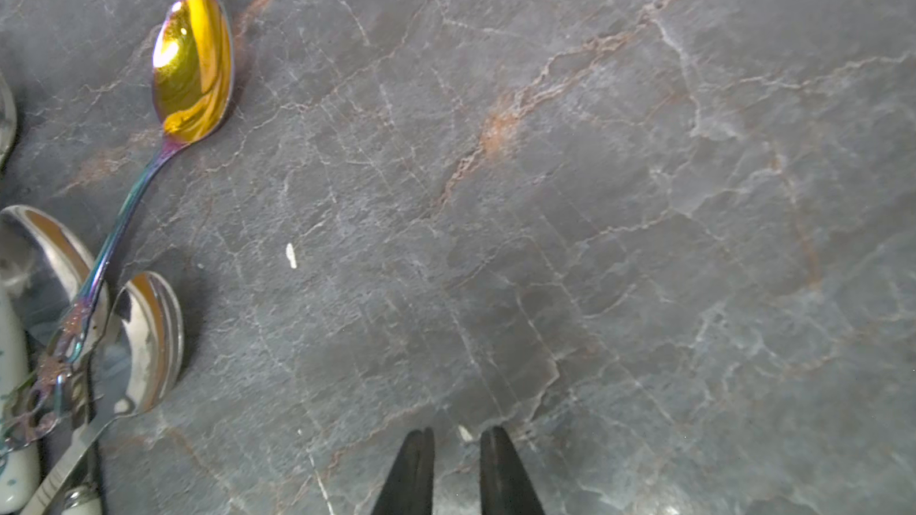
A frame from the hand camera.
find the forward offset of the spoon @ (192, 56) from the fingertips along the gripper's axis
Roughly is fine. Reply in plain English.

The remaining forward travel before the fingers are even with the spoon @ (192, 56) is 4in.

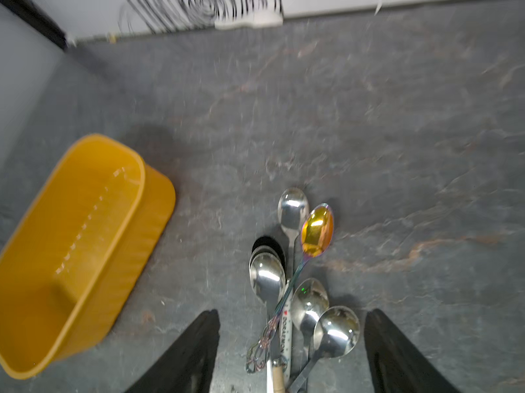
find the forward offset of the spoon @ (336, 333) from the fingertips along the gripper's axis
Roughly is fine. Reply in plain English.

The remaining forward travel before the fingers are even with the spoon @ (336, 333) is 3in.

